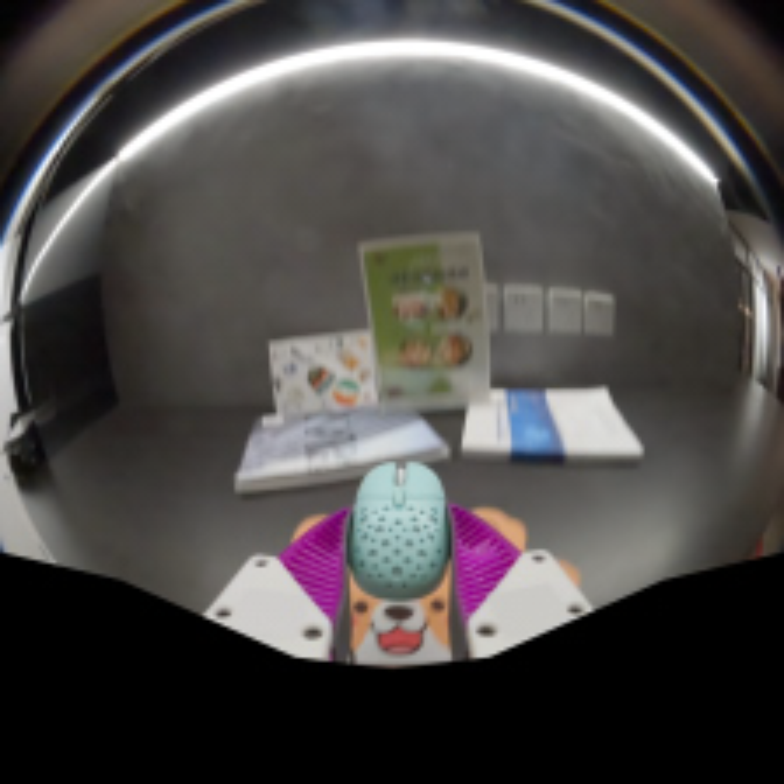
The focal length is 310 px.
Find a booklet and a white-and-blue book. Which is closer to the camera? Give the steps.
Booklet: pixel (425, 295), depth: about 51.0 cm
White-and-blue book: pixel (544, 425), depth: about 45.0 cm
Compare the depths: 45.0 < 51.0
Closer: white-and-blue book
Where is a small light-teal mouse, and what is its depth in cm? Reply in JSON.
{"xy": [397, 537], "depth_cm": 11.2}
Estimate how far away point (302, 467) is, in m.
0.396
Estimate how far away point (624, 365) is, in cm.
60.1
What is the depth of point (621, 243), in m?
0.504
